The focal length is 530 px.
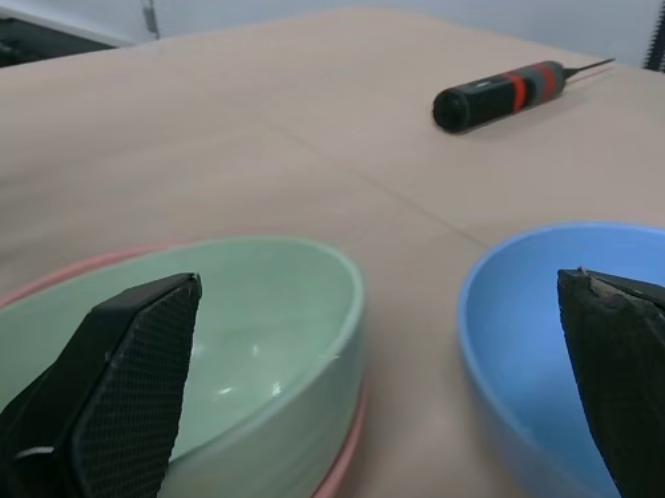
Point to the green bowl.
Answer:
[252, 336]

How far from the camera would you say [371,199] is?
0.335 m

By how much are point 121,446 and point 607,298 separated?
7.5cm

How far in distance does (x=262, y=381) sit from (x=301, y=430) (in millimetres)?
72

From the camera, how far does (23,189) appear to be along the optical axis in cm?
35.6

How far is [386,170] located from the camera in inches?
14.51

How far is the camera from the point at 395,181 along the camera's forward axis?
355mm

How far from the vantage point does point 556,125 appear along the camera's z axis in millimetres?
427

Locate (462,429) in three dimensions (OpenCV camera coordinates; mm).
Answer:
(47, 65, 190)

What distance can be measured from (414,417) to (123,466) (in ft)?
0.468

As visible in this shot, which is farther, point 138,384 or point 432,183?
point 432,183

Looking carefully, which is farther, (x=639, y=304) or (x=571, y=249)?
(x=571, y=249)

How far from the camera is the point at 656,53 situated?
73.0 centimetres

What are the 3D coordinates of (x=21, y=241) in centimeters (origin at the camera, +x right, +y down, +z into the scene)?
(-18.2, -0.5, 30.4)

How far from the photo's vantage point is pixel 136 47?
0.657m

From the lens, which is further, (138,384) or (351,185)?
(351,185)

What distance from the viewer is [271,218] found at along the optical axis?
31.9 centimetres

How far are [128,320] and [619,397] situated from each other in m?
0.073
